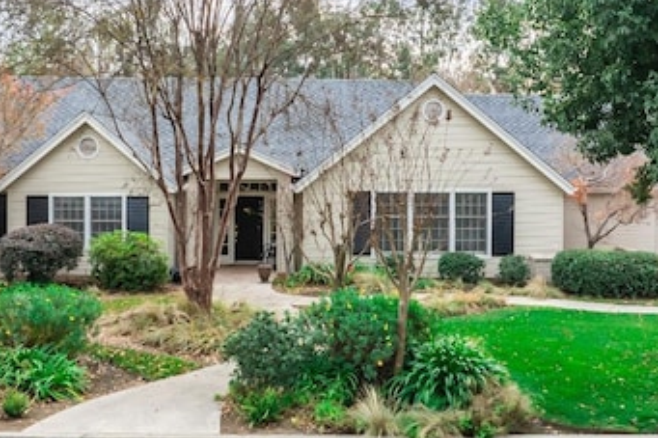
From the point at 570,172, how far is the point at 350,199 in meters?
8.14

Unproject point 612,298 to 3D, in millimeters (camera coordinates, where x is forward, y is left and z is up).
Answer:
(16354, -6497, -1799)

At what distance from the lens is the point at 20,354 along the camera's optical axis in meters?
8.99

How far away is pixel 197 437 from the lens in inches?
287

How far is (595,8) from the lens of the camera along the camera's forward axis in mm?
6898

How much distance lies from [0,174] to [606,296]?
15.6 meters

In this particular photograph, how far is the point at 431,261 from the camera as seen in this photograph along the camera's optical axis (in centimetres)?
1913

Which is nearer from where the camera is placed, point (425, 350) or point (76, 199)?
point (425, 350)

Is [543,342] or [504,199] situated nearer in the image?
[543,342]

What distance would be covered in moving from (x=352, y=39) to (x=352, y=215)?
3875 millimetres

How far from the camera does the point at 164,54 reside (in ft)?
43.0

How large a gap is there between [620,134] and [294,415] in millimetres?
4685

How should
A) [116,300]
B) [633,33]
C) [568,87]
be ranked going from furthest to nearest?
[116,300] → [568,87] → [633,33]

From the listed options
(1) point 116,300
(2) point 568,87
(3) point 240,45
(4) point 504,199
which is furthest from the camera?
(4) point 504,199

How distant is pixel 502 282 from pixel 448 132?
13.5 feet

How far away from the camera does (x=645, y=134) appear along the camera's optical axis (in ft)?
25.5

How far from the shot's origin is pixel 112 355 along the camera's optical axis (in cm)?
1016

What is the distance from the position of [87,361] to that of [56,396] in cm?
146

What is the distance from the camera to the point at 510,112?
75.8 ft

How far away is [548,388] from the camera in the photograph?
847 centimetres

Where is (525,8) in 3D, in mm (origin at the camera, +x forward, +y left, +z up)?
(8478, -2382, 2545)

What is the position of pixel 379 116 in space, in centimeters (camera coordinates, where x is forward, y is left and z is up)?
(1926, -136, 277)

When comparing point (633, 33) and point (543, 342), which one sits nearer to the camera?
point (633, 33)
